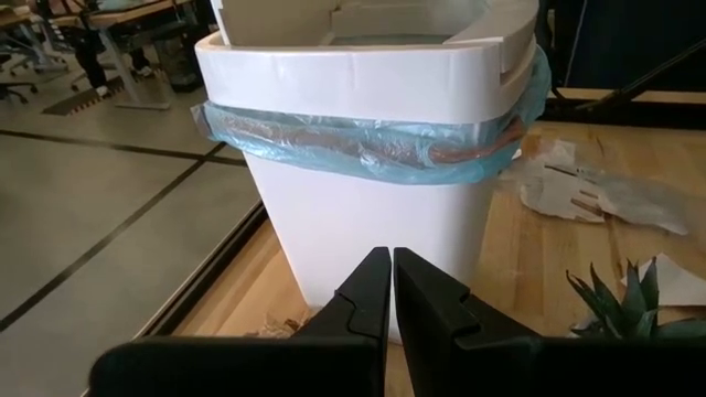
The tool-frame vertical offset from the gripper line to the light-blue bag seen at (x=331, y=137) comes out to 0.019 meters up.
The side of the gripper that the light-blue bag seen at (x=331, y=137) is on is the left.
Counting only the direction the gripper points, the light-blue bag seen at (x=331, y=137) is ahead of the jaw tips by 0.114 meters.
